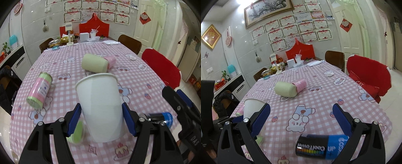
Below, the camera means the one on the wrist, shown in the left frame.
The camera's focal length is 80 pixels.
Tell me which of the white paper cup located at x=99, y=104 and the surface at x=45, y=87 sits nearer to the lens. That's the white paper cup located at x=99, y=104.
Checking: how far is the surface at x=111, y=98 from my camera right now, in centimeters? Looks like 9.6 centimeters.
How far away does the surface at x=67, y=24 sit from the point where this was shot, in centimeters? 50.2 centimeters, roughly.
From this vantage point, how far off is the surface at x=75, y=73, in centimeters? Around 33.8 centimeters.
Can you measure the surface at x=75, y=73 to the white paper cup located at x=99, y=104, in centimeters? I get 28.3 centimeters.
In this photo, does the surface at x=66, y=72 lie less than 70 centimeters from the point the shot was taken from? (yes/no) yes
